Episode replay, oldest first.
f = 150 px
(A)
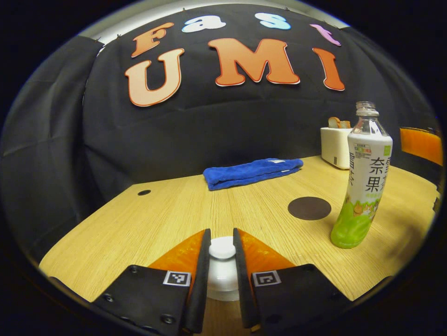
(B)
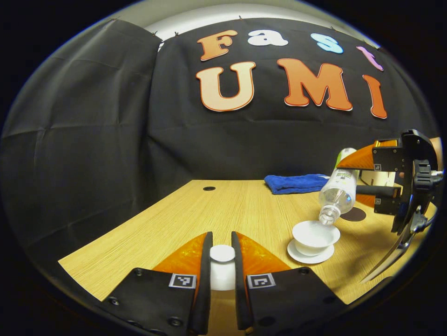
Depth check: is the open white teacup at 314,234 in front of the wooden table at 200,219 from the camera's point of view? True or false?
True
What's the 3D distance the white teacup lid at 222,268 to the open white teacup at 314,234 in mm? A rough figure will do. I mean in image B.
Approx. 197 mm
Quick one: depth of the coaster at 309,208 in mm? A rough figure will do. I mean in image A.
Approx. 271 mm
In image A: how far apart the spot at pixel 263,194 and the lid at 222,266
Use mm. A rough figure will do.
Approx. 313 mm
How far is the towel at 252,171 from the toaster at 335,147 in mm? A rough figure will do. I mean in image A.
Approx. 328 mm
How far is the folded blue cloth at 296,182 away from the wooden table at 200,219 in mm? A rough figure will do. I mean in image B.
Approx. 390 mm
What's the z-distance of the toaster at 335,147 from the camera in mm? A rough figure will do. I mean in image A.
Approx. 416 mm
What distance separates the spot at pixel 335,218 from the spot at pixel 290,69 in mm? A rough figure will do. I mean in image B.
Approx. 705 mm
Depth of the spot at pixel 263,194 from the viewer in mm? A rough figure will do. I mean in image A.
Approx. 385 mm
